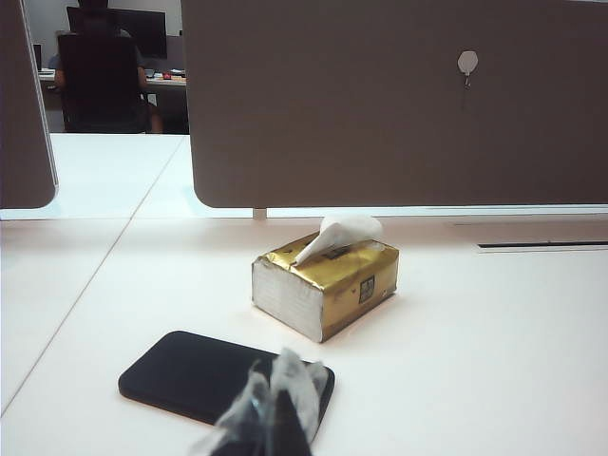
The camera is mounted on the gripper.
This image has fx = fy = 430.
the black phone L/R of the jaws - left
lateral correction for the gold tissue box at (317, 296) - right
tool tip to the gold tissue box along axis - 25.1 cm
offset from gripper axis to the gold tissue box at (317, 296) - 1.2 cm right, 16.6 cm down
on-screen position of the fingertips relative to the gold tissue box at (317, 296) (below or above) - below
